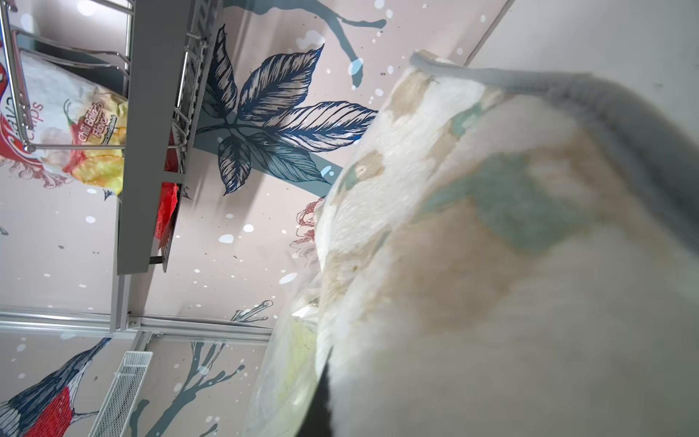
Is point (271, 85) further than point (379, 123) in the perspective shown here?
Yes

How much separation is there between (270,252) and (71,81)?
0.452 meters

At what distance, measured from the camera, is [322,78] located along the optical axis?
0.427m

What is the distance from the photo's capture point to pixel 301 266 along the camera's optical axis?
69.8 centimetres

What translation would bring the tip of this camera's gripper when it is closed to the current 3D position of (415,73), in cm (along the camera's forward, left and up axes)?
(16.4, -6.7, 19.1)

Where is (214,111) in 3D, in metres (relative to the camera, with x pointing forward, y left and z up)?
(0.426, 0.238, 0.169)

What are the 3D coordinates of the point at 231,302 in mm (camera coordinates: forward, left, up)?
(740, 362, -244)

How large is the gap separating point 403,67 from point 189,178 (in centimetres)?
45.4

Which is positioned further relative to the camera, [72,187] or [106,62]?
[72,187]

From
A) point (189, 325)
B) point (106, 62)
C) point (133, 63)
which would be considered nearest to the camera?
point (133, 63)

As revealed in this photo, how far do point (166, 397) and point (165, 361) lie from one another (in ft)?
0.279

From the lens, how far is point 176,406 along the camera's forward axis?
62.6cm

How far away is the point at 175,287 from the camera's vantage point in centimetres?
65.5

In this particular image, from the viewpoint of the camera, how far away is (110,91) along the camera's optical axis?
0.293 metres

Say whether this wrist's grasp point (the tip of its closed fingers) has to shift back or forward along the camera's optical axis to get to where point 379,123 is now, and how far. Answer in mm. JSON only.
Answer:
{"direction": "forward", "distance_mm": 179}

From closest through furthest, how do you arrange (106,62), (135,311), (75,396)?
(106,62), (75,396), (135,311)

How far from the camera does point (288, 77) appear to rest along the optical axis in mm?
417

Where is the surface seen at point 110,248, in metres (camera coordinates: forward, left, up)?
(0.538, 0.530, -0.067)

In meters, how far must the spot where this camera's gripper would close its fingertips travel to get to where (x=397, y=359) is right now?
0.040

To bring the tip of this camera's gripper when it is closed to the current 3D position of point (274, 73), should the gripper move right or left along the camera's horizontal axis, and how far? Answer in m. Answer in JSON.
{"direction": "left", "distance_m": 0.128}

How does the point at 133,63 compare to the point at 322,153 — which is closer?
the point at 133,63

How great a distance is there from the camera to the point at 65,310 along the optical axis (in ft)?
1.987

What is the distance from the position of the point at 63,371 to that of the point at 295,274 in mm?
555

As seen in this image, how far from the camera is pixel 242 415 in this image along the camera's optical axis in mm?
685

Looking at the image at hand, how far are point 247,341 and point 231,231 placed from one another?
1.392ft

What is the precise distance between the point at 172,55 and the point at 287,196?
34.6 centimetres

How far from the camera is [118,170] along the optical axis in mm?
295
